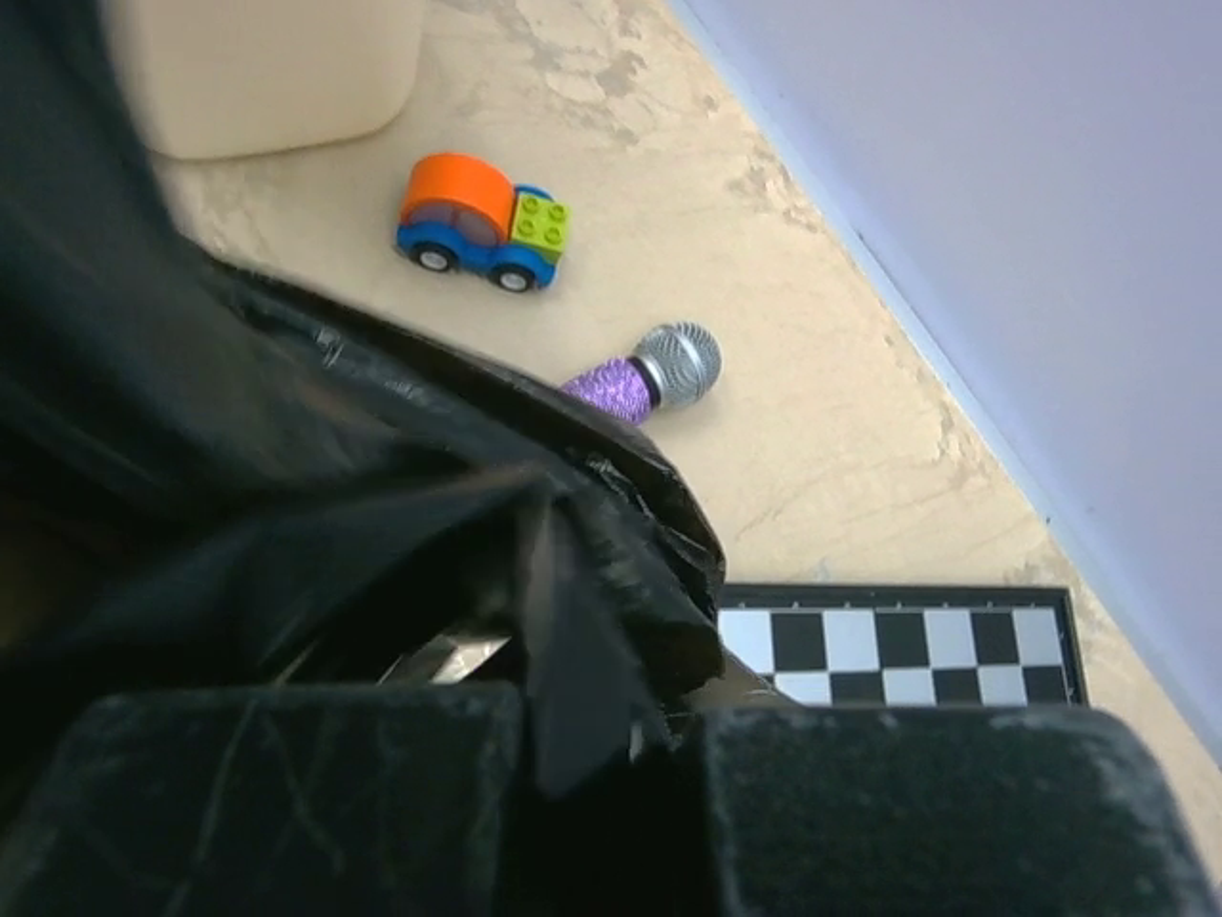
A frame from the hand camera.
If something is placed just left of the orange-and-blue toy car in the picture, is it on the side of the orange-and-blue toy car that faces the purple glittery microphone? no
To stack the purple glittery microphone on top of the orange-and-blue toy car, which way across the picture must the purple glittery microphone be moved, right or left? left
